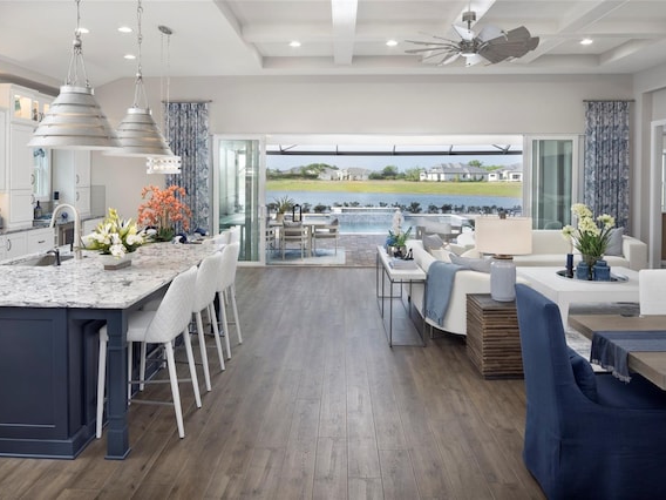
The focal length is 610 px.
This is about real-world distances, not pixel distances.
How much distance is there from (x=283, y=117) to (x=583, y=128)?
15.8 ft

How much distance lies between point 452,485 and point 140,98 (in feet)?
28.1

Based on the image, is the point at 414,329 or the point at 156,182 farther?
the point at 156,182

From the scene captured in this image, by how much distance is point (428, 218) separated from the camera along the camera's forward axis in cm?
1605

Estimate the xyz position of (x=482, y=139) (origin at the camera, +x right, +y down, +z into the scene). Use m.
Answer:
(3.00, -2.22, 12.19)

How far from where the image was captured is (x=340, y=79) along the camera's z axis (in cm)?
979

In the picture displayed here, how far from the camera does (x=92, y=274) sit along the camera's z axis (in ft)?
12.6

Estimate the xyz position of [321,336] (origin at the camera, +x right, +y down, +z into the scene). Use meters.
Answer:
(-0.10, 0.80, 5.65)

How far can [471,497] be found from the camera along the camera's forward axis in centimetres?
268

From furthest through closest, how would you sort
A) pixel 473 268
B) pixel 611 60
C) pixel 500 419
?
pixel 611 60, pixel 473 268, pixel 500 419

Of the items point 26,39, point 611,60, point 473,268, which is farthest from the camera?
point 611,60

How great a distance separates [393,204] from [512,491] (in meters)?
18.2

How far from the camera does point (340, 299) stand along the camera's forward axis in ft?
24.5

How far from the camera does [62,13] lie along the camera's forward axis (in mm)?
6223

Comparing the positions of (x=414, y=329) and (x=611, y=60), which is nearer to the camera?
(x=414, y=329)

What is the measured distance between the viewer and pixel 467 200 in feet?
77.5

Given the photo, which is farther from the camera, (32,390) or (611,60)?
(611,60)

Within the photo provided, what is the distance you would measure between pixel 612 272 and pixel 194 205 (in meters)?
6.55

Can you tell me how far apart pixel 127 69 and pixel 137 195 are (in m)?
2.02

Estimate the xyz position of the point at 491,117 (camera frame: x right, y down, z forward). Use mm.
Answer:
(2543, -2111, 9713)

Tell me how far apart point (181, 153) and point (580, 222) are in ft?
21.7

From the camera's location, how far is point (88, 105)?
378 cm

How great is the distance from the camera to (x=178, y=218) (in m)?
5.90
